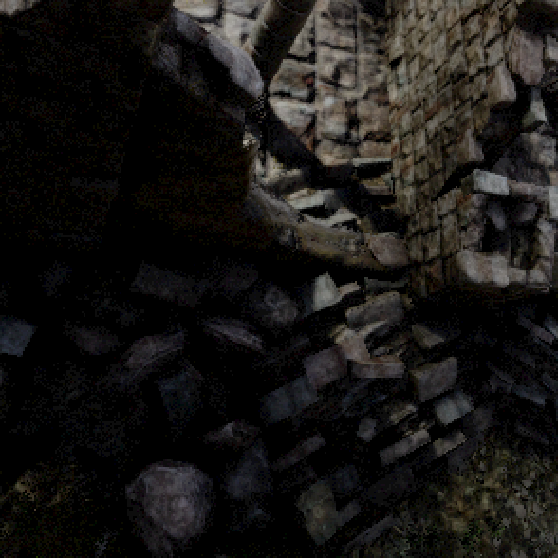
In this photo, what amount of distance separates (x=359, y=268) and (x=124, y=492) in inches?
158

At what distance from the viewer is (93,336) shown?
7.32 meters

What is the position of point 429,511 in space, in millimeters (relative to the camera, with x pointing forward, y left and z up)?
(8763, -2262, -3414)

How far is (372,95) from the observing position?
10.9 m

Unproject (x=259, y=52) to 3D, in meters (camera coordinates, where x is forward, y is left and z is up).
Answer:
(8.54, 0.21, 3.16)

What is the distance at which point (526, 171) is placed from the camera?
38.5 ft

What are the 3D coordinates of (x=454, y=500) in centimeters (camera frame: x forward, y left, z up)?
(897, -270, -335)

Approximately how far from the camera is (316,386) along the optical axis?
818 centimetres

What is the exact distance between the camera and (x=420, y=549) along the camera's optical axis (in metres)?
8.53

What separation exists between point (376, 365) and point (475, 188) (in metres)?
2.70

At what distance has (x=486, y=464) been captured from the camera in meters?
9.39

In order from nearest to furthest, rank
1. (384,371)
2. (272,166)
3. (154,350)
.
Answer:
(154,350) → (384,371) → (272,166)

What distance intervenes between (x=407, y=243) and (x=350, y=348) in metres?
1.94

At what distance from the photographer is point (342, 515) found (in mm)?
8074

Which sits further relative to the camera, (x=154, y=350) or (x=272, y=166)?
(x=272, y=166)

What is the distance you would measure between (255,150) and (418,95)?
5281 millimetres

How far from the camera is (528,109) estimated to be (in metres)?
7.83

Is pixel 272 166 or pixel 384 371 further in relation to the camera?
pixel 272 166

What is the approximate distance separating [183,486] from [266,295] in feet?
8.14

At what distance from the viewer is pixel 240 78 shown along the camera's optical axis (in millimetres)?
4901

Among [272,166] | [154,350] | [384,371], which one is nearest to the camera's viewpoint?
[154,350]

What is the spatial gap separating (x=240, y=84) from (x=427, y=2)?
6563 mm

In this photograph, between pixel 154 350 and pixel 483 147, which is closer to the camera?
pixel 154 350
